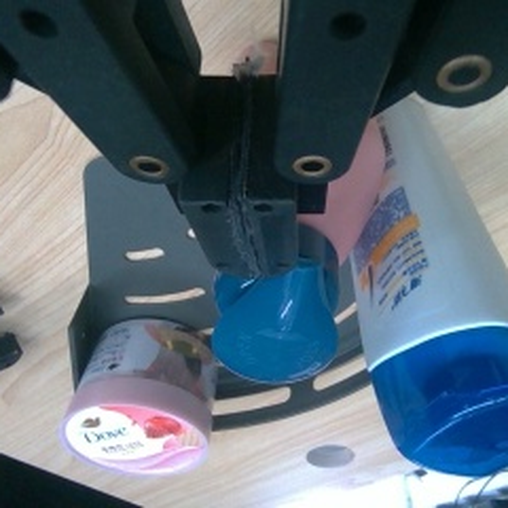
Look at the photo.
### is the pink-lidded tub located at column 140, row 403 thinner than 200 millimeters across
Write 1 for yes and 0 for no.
1

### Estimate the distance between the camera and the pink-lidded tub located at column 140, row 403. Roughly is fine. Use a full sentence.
The distance from the camera to the pink-lidded tub located at column 140, row 403 comes out to 275 millimeters.

